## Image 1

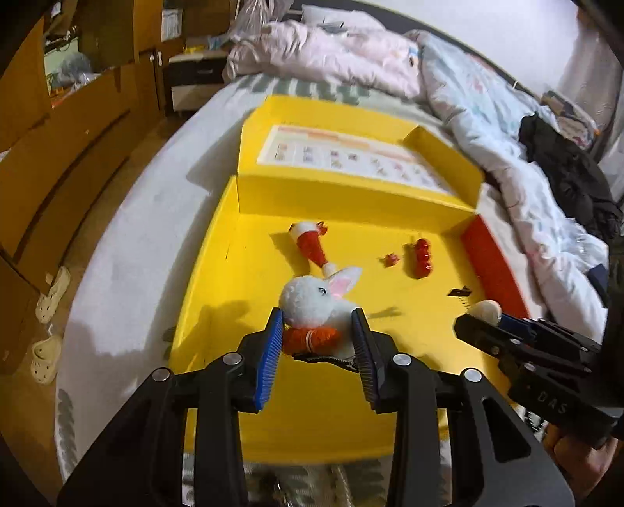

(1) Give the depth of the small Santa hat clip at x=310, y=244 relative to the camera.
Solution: 23.5 centimetres
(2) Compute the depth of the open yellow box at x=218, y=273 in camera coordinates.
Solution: 21.2 centimetres
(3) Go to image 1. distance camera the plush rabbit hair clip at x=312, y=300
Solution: 11.3 centimetres
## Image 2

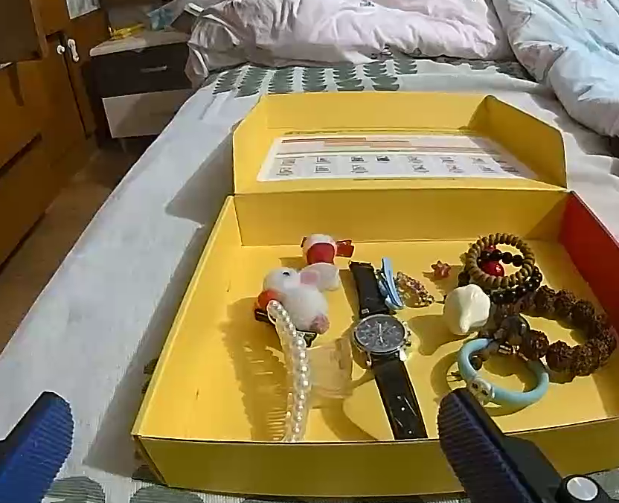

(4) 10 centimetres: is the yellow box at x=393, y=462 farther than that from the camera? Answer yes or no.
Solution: Yes
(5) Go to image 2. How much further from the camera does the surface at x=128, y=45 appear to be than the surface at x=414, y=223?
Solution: 98.0 centimetres
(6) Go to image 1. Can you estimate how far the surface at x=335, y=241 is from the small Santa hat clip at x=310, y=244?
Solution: 4.5 centimetres
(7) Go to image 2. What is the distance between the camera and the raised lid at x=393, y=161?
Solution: 46.6 centimetres
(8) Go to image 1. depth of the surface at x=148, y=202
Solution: 26.8 centimetres
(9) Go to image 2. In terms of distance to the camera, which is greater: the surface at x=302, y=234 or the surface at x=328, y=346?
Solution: The surface at x=302, y=234
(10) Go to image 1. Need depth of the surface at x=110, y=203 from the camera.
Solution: 74.1 centimetres
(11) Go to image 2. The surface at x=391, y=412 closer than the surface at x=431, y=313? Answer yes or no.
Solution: Yes
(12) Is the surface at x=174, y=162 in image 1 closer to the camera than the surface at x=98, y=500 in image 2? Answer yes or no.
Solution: No
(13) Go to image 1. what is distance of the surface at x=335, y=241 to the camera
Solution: 27.1 centimetres
